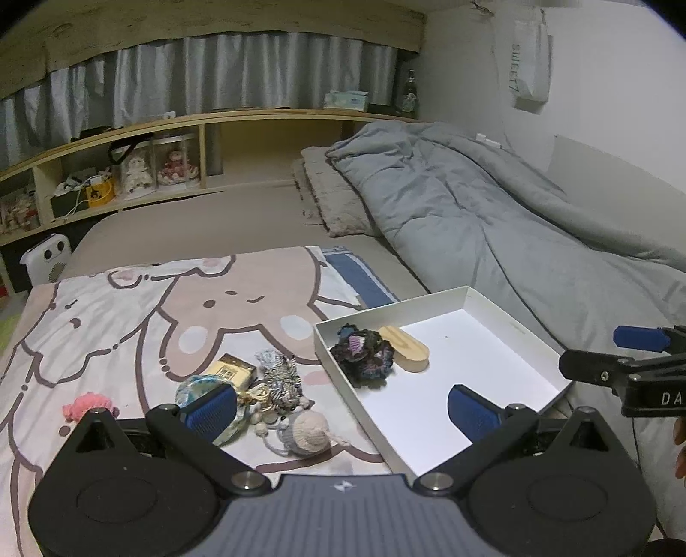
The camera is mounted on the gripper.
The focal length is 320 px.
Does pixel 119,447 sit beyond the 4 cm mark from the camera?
yes

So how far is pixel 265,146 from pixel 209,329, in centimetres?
107.3

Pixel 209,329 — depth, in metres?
0.489

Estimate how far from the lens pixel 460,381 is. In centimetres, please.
43.9

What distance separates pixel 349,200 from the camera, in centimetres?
87.7

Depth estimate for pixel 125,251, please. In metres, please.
0.691

